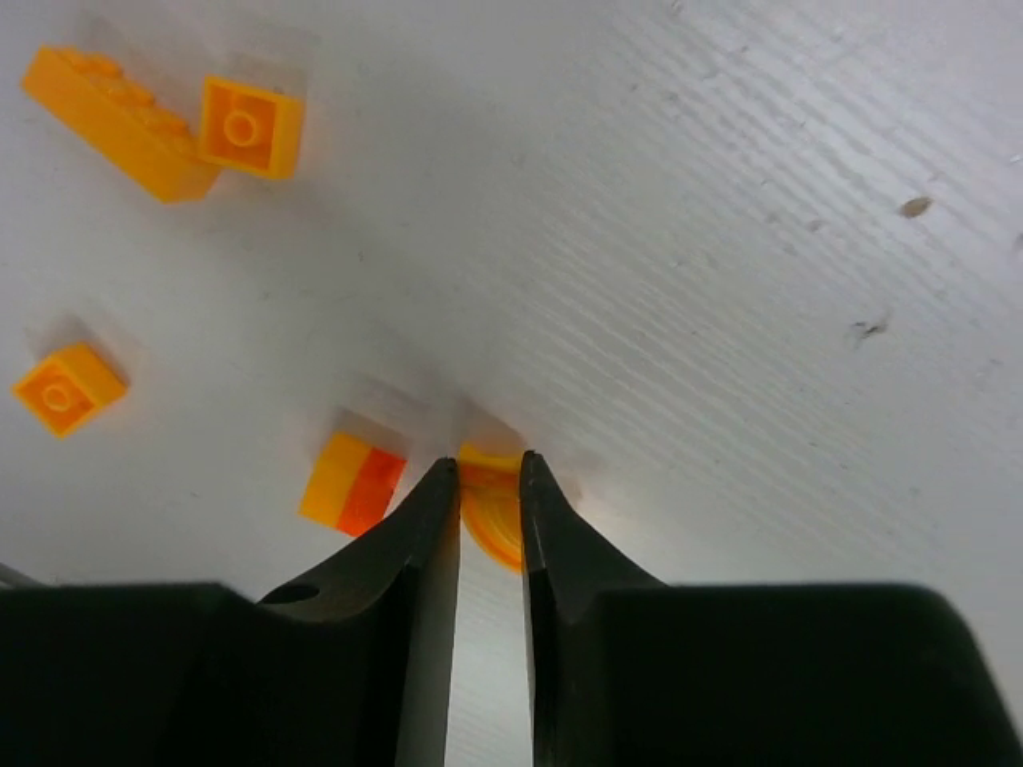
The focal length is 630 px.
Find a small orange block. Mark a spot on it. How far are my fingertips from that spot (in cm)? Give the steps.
Where the fingertips would meet: pixel (492, 470), depth ≈ 14.9 cm
Small orange block: pixel (72, 384), depth ≈ 14.5 cm
Forward = object depth - fingertip depth = 14.5 - 14.9 = -0.4 cm
Right of the fingertips ≈ -9.7 cm
Down from the fingertips ≈ -2.0 cm
Distance = √(forward² + right² + down²) = √((-0.4)² + (-9.7)² + (-2.0)²) = 9.9 cm
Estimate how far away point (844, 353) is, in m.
0.144
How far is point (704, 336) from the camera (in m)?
0.143
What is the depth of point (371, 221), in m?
0.137
